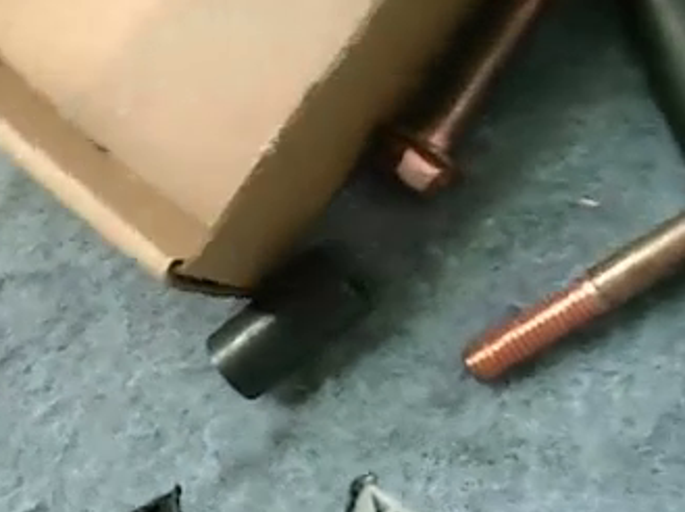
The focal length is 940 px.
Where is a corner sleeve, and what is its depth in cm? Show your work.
Position in the image: (288, 323)
Edges: (226, 378), (348, 268)
Apparent size = √((348 − 226)² + (378 − 268)²) = 164 px
True size ≈ 3.5 cm
Distance from the camera = focal length × true size ÷ apparent size = 940 × 3.5 ÷ 164 = 20.1 cm
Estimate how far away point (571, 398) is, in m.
0.194
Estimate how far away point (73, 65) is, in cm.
23.0
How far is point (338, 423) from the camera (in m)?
0.211
